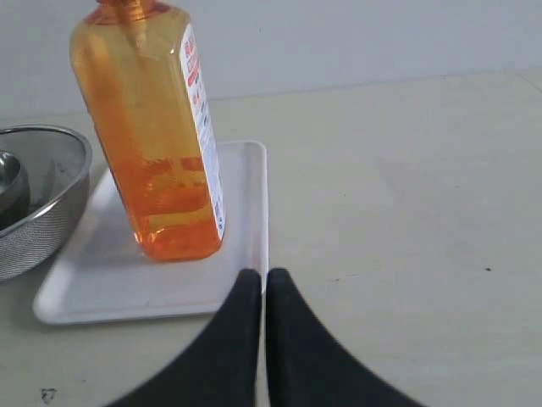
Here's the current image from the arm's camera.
Tell me how far into the scene the orange soap bottle located at [157, 136] sits, measured from the camera. 307 mm.
what depth is the white tray located at [128, 289] at 355 mm.
Tell me if point [273, 298] is beyond 40 mm from the camera. Write 1 for yes and 0 for no. 1
If I'm looking through this camera, how far away is point [158, 208]? 343 mm.
What is the distance between the camera and point [209, 137]? 354 mm.
I want the depth gap: how far behind point [259, 321] is point [262, 153]? 407 mm.
What's the distance from my viewpoint to point [441, 113]? 550 mm.
